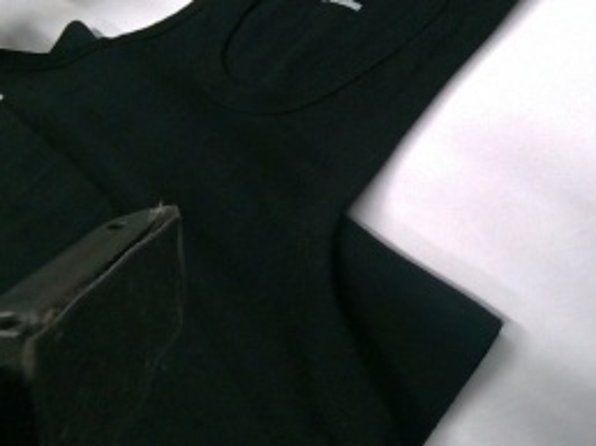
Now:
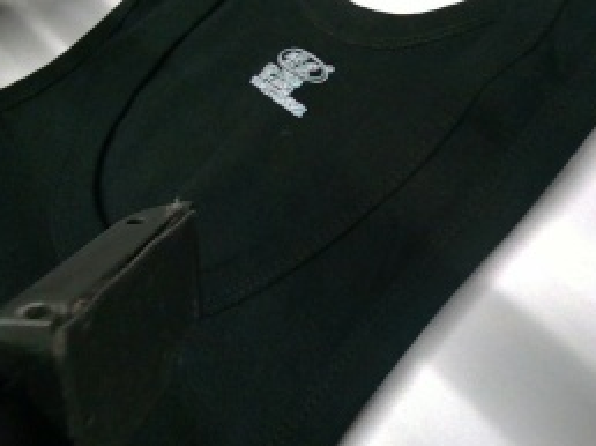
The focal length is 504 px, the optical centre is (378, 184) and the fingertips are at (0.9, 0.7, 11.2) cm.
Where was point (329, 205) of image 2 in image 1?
[380, 46]
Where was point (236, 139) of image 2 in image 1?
[317, 27]
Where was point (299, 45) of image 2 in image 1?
out of view
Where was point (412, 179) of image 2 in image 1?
[422, 32]
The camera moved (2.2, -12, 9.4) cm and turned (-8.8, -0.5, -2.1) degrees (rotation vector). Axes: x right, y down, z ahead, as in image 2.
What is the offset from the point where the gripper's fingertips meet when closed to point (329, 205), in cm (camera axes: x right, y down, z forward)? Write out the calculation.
Same point in image 1: (380, 46)
Lens distortion: small
Corrected for the turn = (380, 46) rotated by (8.8, 0.5, 2.1) degrees = (391, -41)
Disparity in y = -41 − 205 = -246 px
Pixels from centre = -41 − 184 = -225 px
Depth = (focal length × move down − pixels from centre × move ahead) / disparity = (504 × (-12) − (-225) × 9.4) / (-246) = (-6048 − (-2115)) / (-246) = -3933 / (-246) = 16.0 cm
Right of the camera = (x − centre x) × depth / focal length = (329 − 378) × 16.0 / 504 = -1.6 cm
Down from the camera = (y − centre y) × depth / focal length = (205 − 184) × 16.0 / 504 = 0.7 cm
From the fingertips = (right, down, depth) − fingertips = (-1.6, 0.7, 16.0) − (0.9, 0.7, 11.2) = (-2.5, 0.0, 4.8) cm
Between the fingers? no
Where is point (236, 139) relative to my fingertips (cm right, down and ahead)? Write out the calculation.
Same point in image 1: (317, 27)
Lens distortion: small
Corrected for the turn = (317, 27) rotated by (8.8, 0.5, 2.1) degrees = (325, -65)
Disparity in y = -65 − 139 = -204 px
Pixels from centre = -65 − 184 = -249 px
Depth = (focal length × move down − pixels from centre × move ahead) / disparity = (504 × (-12) − (-249) × 9.4) / (-204) = (-6048 − (-2340.6)) / (-204) = -3707.4 / (-204) = 18.2 cm
Right of the camera = (x − centre x) × depth / focal length = (236 − 378) × 18.2 / 504 = -5.1 cm
Down from the camera = (y − centre y) × depth / focal length = (139 − 184) × 18.2 / 504 = -1.6 cm
From the fingertips = (right, down, depth) − fingertips = (-5.1, -1.6, 18.2) − (0.9, 0.7, 11.2) = (-6.0, -2.3, 7.0) cm
Between the fingers? no
